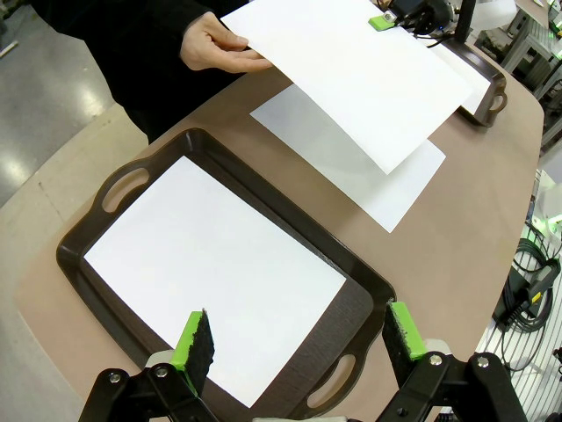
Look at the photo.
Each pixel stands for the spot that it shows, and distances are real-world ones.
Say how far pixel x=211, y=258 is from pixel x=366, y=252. 21.6 cm
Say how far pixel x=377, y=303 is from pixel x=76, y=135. 167.4 cm
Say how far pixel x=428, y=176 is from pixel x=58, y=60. 233.8 cm
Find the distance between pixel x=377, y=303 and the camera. 40.3 cm
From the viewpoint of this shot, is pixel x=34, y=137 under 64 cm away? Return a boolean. false
